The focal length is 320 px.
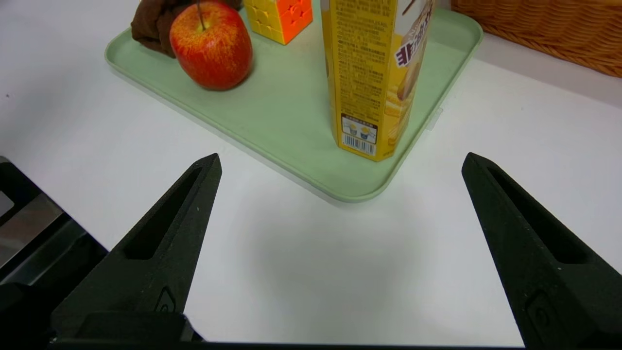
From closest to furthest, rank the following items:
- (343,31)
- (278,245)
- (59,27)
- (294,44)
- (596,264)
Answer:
(596,264), (343,31), (278,245), (294,44), (59,27)

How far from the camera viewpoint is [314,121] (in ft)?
1.021

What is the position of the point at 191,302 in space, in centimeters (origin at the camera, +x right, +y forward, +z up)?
(-9.3, 24.0, -9.6)

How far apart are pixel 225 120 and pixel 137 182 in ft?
0.338

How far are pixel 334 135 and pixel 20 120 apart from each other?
35.6 centimetres

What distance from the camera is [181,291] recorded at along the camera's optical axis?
0.082 metres

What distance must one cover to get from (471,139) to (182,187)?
0.880 ft

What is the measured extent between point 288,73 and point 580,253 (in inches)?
12.48

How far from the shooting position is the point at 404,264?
0.239 metres

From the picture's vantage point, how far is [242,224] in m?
0.267

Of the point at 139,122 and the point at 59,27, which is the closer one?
the point at 139,122

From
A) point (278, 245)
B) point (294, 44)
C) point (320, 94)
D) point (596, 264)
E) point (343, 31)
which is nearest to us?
point (596, 264)

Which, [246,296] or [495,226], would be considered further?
[246,296]

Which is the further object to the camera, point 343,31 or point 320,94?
point 320,94

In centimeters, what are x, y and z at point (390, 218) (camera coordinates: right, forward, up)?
(6.3, 25.8, -3.4)

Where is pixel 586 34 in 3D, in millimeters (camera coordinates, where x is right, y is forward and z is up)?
(255, 292, 133)

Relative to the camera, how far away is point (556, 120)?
11.40 inches

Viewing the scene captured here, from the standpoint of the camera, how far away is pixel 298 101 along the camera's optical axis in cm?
32.5

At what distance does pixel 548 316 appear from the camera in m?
0.071

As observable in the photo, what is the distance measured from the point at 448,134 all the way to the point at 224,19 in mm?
235

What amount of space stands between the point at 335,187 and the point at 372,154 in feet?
0.143

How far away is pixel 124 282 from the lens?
0.216 ft

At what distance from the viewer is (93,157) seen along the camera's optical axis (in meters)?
0.317
